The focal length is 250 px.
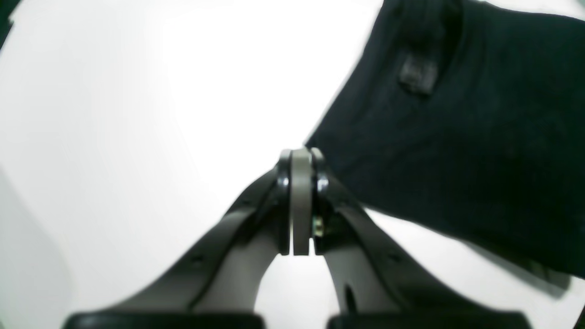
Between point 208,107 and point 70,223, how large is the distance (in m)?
0.211

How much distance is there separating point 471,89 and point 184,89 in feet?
0.905

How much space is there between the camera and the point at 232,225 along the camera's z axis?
0.241 ft

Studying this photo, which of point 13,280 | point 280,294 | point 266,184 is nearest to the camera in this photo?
point 266,184

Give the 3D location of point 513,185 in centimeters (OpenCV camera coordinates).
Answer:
(17.8, 1.5, 20.1)

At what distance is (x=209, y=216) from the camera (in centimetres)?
22.7

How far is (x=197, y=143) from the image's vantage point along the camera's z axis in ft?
0.798

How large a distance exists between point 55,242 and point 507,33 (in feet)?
1.695

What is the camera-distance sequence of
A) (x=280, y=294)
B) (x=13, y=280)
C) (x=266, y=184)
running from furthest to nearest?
(x=13, y=280), (x=280, y=294), (x=266, y=184)

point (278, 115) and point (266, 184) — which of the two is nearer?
point (266, 184)

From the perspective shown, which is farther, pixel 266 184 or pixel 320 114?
pixel 320 114

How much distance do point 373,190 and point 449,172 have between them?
0.066m

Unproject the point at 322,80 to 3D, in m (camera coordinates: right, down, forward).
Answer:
(0.022, -0.077, 0.221)

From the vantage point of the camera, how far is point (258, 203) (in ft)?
0.272

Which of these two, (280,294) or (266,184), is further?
(280,294)

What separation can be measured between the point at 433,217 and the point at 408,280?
180mm

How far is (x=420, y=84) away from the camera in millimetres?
226

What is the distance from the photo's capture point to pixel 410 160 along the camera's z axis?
0.730 ft

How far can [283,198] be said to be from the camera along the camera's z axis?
0.091 metres

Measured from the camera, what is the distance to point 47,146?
0.305 metres

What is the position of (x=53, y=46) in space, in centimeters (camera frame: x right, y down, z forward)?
(-33.4, -16.5, 33.2)

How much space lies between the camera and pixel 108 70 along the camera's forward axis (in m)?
0.294

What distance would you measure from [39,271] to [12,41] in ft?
1.116
